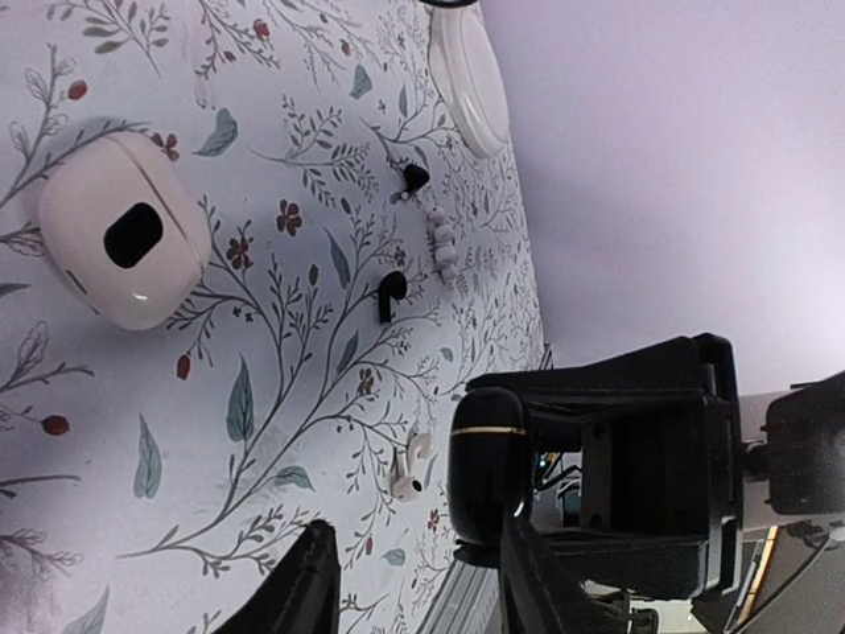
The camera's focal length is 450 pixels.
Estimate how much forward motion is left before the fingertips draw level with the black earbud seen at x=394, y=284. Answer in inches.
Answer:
Estimated 6.9 in.
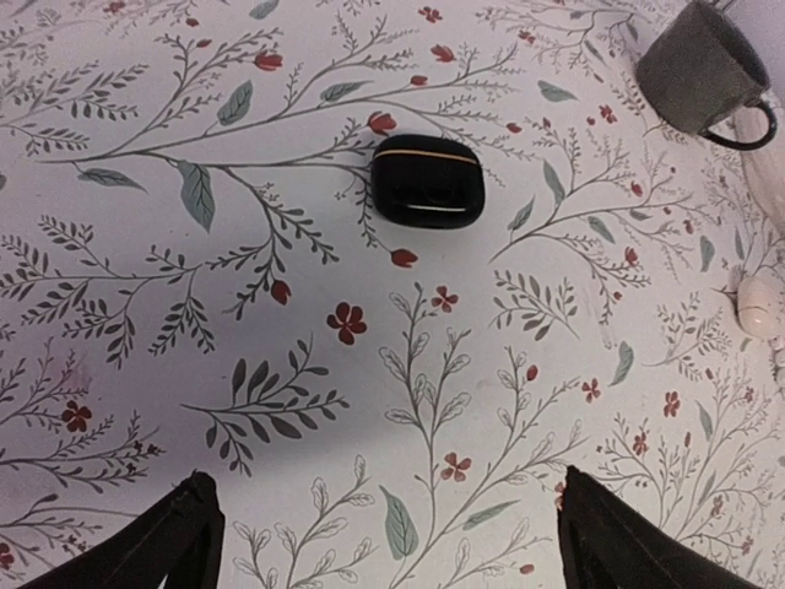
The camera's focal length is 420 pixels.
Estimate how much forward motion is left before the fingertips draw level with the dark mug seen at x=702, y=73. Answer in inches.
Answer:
Estimated 7.9 in.
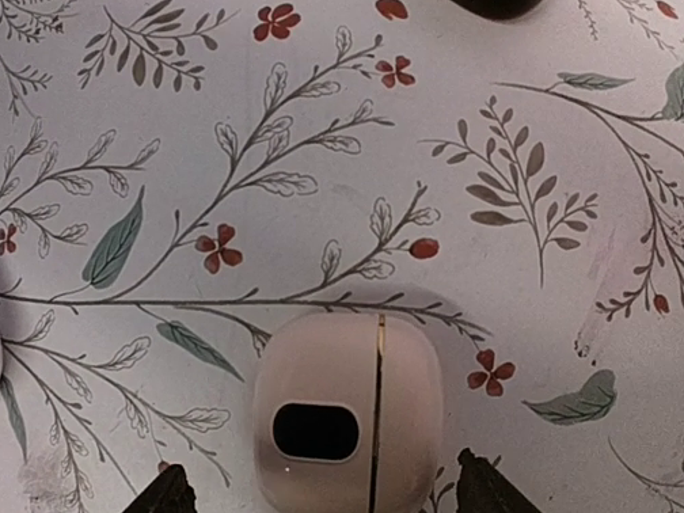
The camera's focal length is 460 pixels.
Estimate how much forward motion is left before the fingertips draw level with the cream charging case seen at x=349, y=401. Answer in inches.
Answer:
Estimated 0.4 in.
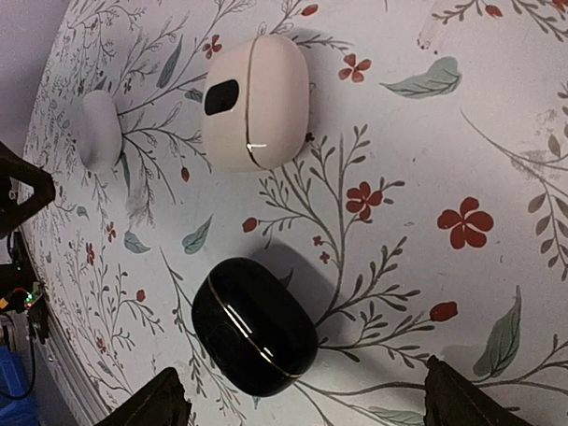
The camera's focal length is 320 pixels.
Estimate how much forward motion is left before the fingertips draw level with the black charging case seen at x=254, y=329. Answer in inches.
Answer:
Estimated 0.6 in.
